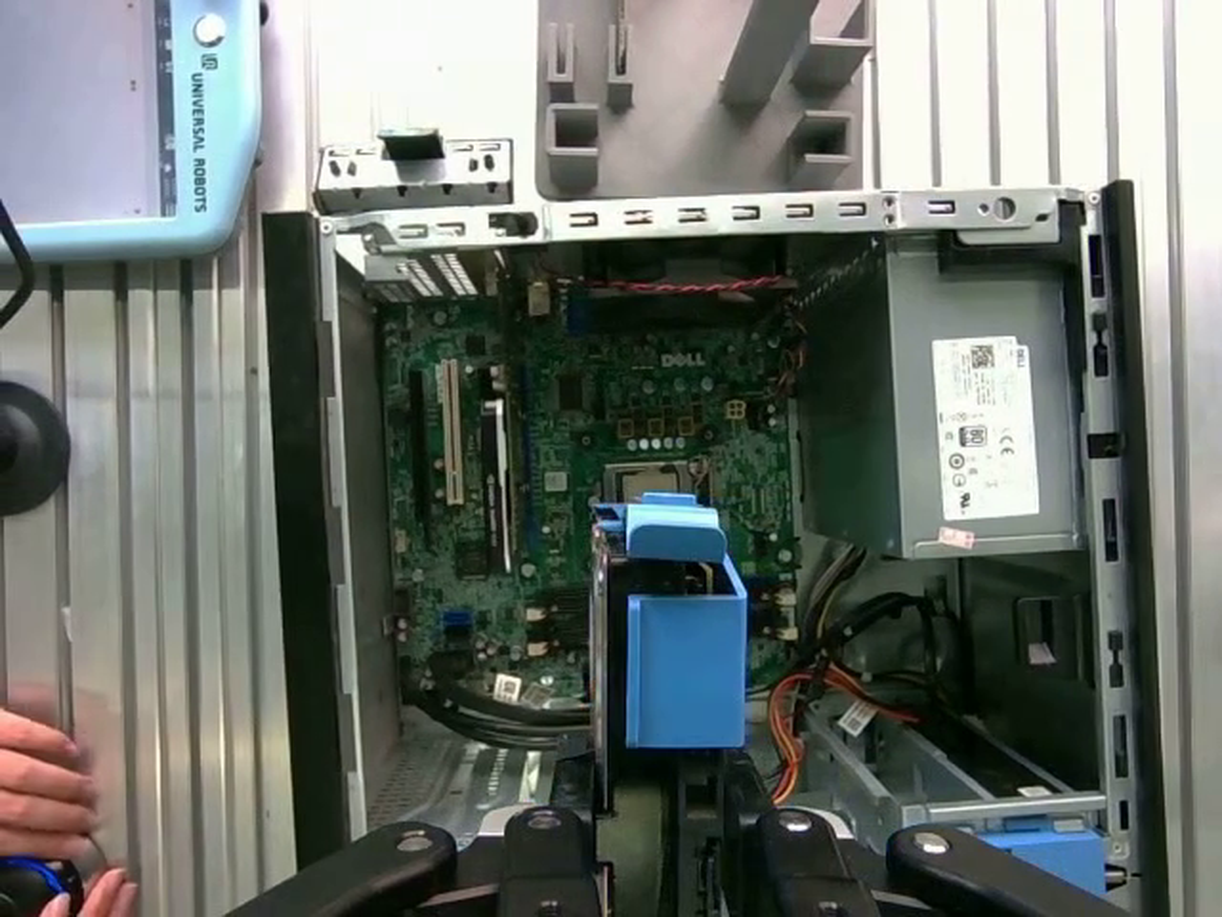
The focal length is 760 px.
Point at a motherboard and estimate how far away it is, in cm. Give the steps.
Location: (541, 402)
Edges: (390, 500), (790, 476)
Apparent span = sqrt((790 - 390)^2 + (500 - 476)^2) = 401 px
True span: about 24.3 cm
Distance = focal length * true span / apparent span = 760 * 24.3 / 401 = 46.1 cm
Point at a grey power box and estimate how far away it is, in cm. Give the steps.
Location: (940, 419)
Edges: (931, 238), (945, 555)
Apparent span = sqrt((945 - 931)^2 + (555 - 238)^2) = 317 px
True span: about 13.6 cm
Distance = focal length * true span / apparent span = 760 * 13.6 / 317 = 32.6 cm
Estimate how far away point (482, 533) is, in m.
0.454
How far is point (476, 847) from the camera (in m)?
0.109
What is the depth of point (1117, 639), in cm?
31.4
